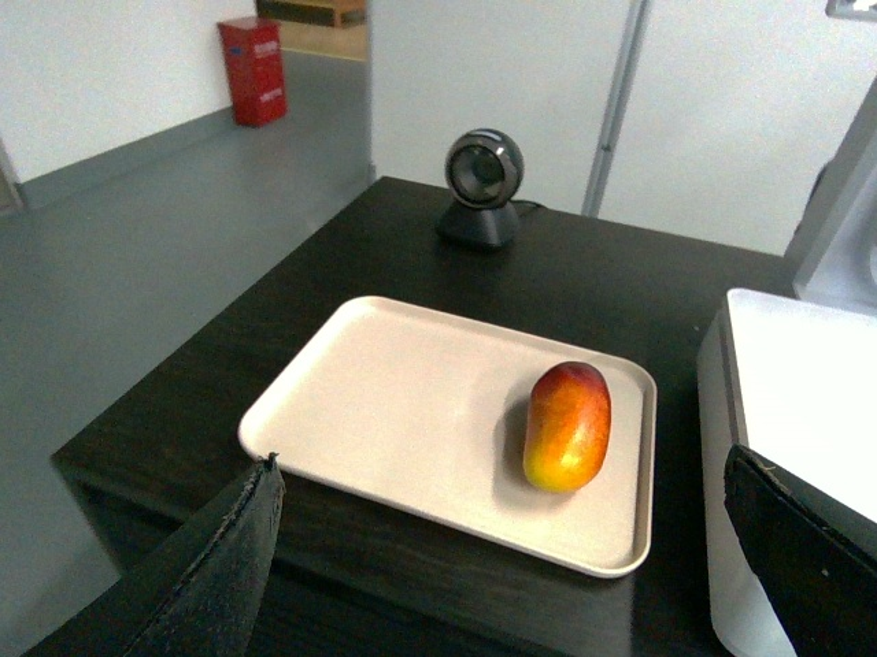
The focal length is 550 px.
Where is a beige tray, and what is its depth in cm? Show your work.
Location: (399, 397)
Edge pixels: (293, 359), (652, 483)
Size in pixels = √((652 − 293)² + (483 − 359)²) = 380 px
Real size ≈ 30.1 cm
Distance from the camera = focal length × real size ÷ size in pixels = 550 × 30.1 ÷ 380 = 43.6 cm
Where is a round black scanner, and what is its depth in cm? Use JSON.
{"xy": [483, 185], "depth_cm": 63.6}
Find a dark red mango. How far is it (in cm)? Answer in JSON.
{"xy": [569, 426], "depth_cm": 37.7}
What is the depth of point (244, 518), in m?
0.08
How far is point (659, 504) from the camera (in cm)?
39.3
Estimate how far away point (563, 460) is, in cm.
36.7
